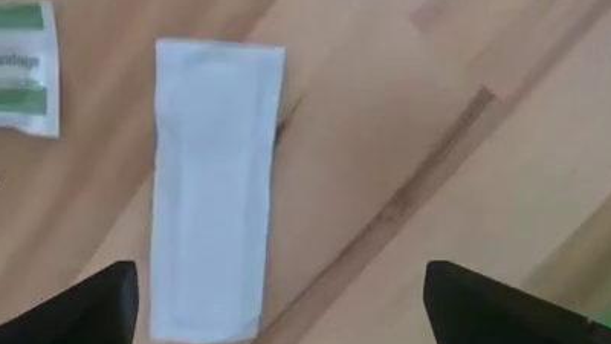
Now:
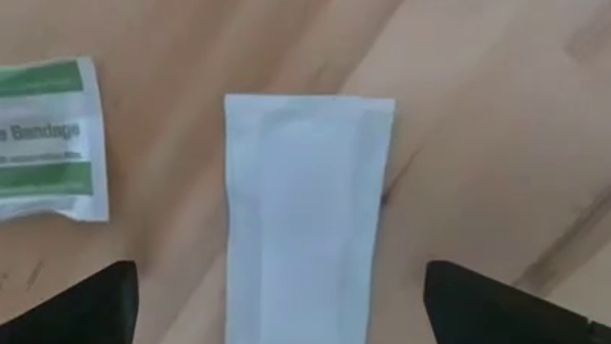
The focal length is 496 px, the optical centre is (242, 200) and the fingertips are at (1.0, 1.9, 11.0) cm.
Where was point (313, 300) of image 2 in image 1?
[224, 214]
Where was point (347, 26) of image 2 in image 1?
out of view
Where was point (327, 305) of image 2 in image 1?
[236, 219]
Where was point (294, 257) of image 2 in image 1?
[208, 176]
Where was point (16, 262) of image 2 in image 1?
out of view
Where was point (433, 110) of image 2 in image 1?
[314, 63]
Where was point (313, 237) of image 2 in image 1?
[224, 159]
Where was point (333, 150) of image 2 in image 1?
[239, 87]
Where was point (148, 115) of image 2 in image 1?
[95, 52]
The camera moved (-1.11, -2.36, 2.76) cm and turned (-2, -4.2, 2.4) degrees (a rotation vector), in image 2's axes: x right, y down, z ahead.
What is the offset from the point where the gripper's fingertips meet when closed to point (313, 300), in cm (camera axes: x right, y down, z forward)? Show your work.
In image 1: (224, 214)
Lens distortion: small
Without the rotation = (224, 214) rotated by (2, 4.2, -2.4) degrees = (261, 197)
Shift in y = 197 - 300 = -103 px
Pixels from centre = 197 - 200 = -3 px
Depth = (focal length · move down - pixels from centre · move ahead) / shift = (496 · (-2.36) - (-3) · 2.76) / (-103) = (-1170.56 - (-8.28)) / (-103) = -1162.28 / (-103) = 11.3 cm
Right of the camera = (x - centre x) · depth / focal length = (313 - 242) · 11.3 / 496 = 1.6 cm
Down from the camera = (y - centre y) · depth / focal length = (300 - 200) · 11.3 / 496 = 2.3 cm
From the fingertips = (right, down, depth) - fingertips = (1.6, 2.3, 11.3) - (1.0, 1.9, 11.0) = (0.6, 0.4, 0.3) cm
Is that point where the fingertips would close? yes
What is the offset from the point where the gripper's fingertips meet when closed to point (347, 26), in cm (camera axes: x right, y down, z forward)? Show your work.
In image 1: out of view, so can't triangulate
Depth by eye ≈ 9.2 cm
Right of the camera = (x - centre x) · depth / focal length = (347 - 242) · 9.2 / 496 = 1.9 cm
Down from the camera = (y - centre y) · depth / focal length = (26 - 200) · 9.2 / 496 = -3.2 cm
From the fingertips = (right, down, depth) - fingertips = (1.9, -3.2, 9.2) - (1.0, 1.9, 11.0) = (0.9, -5.1, -1.8) cm
Is that point where the fingertips would close? no
